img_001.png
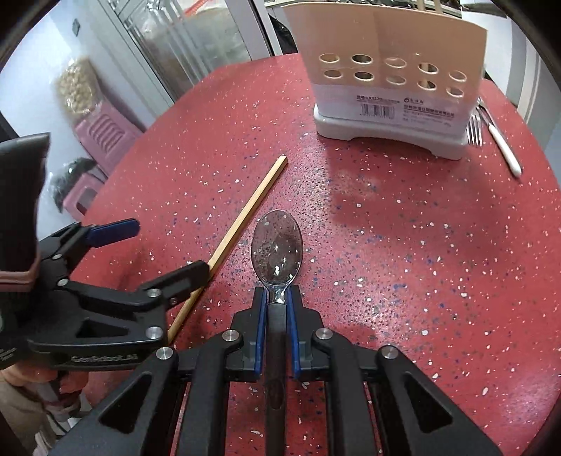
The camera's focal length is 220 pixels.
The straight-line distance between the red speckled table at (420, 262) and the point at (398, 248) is 1.8 cm.
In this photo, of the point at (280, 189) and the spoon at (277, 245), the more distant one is the point at (280, 189).
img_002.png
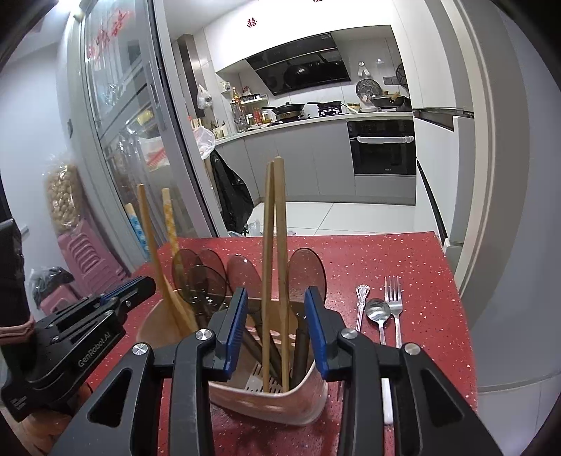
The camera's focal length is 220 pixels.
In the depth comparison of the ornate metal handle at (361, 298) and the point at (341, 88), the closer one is the ornate metal handle at (361, 298).
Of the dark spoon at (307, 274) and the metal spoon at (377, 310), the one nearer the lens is the dark spoon.
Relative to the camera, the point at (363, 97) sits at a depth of 162.7 cm.
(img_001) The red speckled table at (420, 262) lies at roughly 11.3 cm from the camera.
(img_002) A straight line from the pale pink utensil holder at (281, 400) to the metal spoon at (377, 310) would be 21.0 cm long.
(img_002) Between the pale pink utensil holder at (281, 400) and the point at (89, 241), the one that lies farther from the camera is the point at (89, 241).
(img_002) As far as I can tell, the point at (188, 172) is 52.4 cm from the camera.
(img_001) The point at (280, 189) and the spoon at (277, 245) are 5.9 cm apart.
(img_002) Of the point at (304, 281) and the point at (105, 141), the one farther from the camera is the point at (105, 141).
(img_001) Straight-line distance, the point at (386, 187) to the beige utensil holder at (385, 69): 9.1 cm.
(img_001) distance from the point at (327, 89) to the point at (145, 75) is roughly 108.6 cm
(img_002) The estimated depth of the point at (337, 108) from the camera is 163.9 cm.
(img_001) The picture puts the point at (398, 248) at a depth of 12.2 cm.
